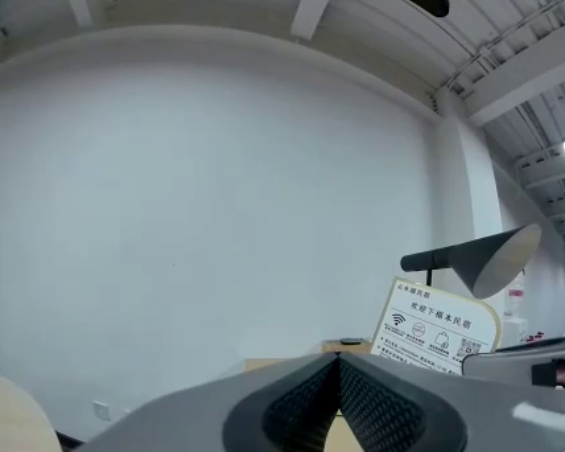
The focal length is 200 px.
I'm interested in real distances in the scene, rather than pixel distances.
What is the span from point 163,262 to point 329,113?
1232 millimetres

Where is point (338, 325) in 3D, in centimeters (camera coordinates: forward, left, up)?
(90.5, -27.3, -51.1)

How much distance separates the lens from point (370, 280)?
0.991m

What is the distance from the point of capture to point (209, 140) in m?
1.010

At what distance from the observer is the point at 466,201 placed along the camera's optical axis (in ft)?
3.451

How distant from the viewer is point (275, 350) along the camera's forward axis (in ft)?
2.732

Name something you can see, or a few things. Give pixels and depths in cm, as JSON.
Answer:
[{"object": "card stand", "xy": [437, 327], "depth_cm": 12.8}]

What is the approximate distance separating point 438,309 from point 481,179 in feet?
5.842

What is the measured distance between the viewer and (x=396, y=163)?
47.88 inches

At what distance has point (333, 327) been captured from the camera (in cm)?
90.1

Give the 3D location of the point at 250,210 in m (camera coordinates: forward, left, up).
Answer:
(0.970, 0.153, 0.072)

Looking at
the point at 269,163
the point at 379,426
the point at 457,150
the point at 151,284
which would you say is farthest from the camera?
the point at 457,150

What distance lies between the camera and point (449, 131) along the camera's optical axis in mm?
1271

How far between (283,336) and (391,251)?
0.782 metres

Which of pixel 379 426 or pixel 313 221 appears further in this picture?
pixel 313 221

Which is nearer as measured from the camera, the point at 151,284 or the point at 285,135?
the point at 151,284

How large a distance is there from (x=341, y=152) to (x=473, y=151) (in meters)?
1.219

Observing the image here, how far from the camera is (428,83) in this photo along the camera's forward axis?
1436mm
